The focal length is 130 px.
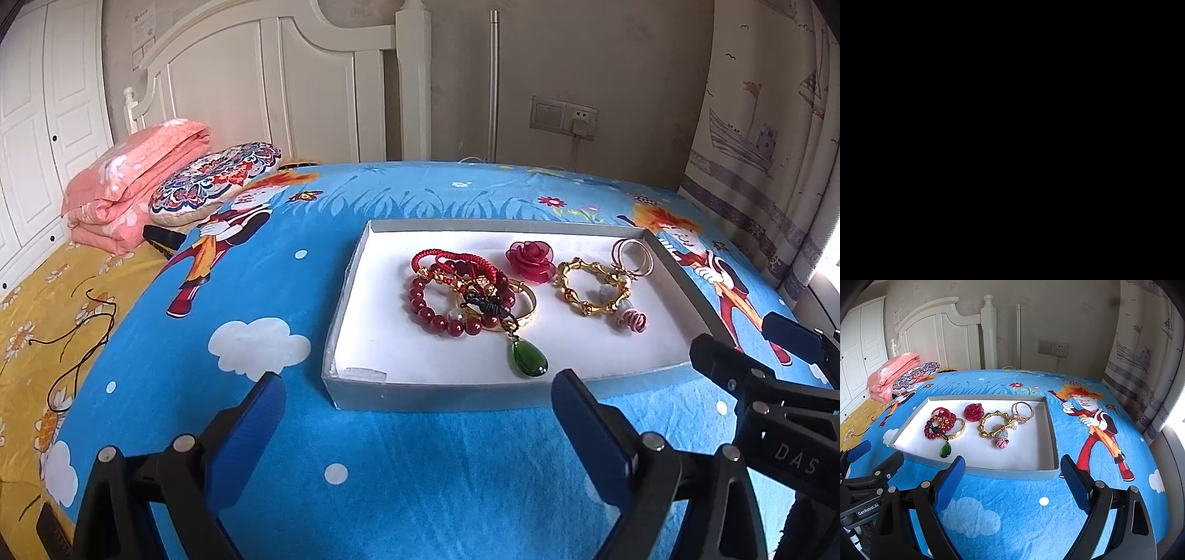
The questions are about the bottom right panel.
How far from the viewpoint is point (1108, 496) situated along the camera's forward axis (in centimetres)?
5.3

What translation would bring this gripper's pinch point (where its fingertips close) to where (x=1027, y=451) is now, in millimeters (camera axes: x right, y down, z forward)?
(21, 9, 78)

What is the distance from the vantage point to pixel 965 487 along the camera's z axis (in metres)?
0.161

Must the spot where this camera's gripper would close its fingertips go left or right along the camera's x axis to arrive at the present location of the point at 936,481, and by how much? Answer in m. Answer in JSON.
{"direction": "left", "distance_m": 0.052}

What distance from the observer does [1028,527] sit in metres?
0.121

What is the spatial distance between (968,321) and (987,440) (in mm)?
844

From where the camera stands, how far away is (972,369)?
880 mm

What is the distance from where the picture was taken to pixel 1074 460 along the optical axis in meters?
0.193

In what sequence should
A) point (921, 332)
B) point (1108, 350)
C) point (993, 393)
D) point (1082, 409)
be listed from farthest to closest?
point (921, 332) > point (1108, 350) > point (993, 393) > point (1082, 409)

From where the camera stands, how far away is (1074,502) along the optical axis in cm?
14.1

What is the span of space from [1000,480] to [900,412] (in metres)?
0.374

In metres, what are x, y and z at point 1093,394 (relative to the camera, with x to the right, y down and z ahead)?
(0.257, -0.090, 0.366)

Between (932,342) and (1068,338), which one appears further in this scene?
(932,342)

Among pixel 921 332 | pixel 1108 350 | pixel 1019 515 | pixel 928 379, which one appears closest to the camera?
pixel 1019 515

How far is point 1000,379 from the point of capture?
428 mm

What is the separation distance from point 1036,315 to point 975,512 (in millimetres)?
861

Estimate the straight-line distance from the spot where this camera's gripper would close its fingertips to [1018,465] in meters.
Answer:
0.065

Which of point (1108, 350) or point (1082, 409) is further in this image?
point (1108, 350)

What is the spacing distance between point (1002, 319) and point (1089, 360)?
579 millimetres

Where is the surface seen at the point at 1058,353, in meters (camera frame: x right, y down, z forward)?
(0.265, -0.406, 0.674)

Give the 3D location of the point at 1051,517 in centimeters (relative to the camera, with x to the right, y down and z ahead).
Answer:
(4.7, 11.7, 12.9)

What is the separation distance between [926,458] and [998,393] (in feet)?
0.811

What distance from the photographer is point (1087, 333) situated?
536 mm

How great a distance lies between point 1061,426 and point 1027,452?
0.095 meters

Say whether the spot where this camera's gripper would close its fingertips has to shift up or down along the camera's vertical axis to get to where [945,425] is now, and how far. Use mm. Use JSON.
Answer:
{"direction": "up", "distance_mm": 30}

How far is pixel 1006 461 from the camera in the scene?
0.632 ft

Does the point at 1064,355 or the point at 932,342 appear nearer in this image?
the point at 1064,355
